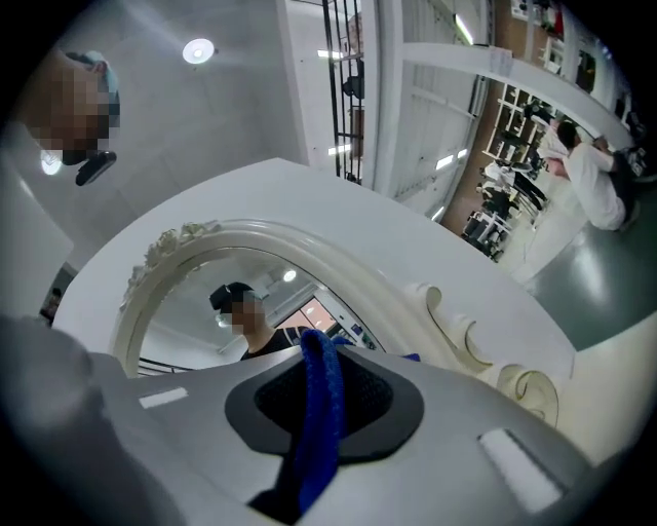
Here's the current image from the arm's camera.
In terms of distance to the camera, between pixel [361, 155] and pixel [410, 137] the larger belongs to pixel [361, 155].
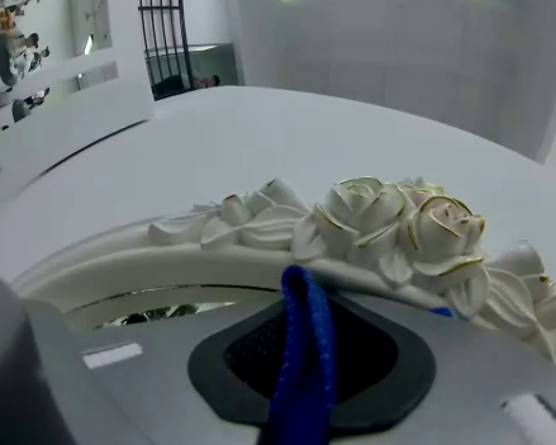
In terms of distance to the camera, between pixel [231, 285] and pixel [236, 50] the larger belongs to pixel [236, 50].
